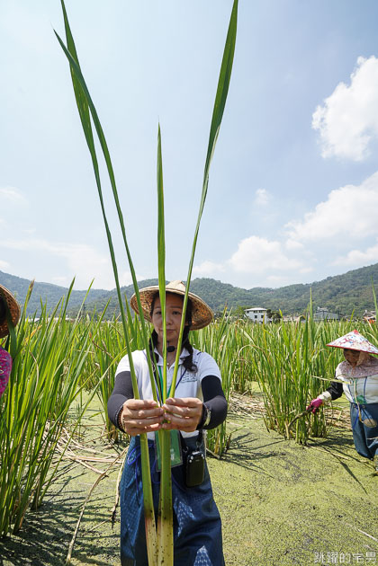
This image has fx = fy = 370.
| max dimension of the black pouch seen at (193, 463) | 0.2 meters |
